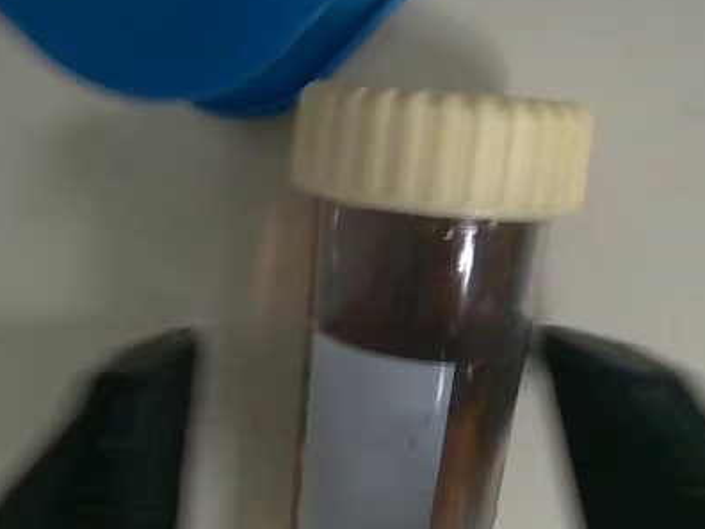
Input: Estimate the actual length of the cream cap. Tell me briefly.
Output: Somewhere around 35 mm.
